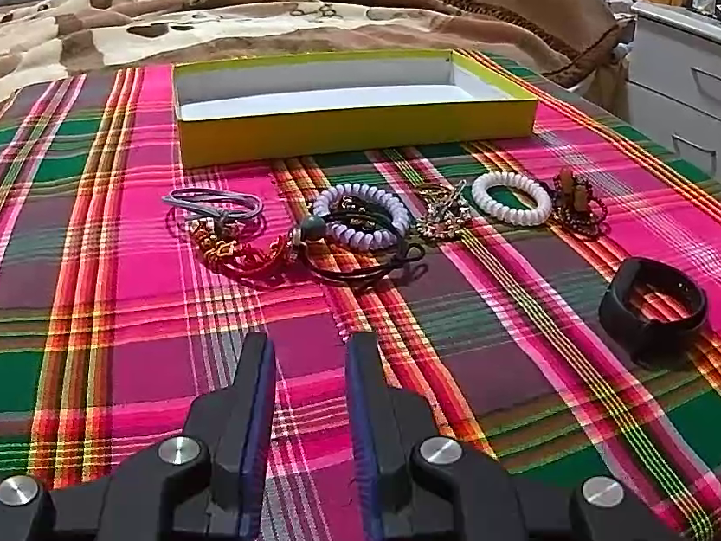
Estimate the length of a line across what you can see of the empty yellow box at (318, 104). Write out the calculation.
Physical size ≈ 29.7 cm
Edges: (174, 118), (520, 85)
Size in pixels = √((520 − 174)² + (118 − 85)²) = 348 px
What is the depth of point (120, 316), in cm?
22.3
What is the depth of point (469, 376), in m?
0.20
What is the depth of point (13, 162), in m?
0.35
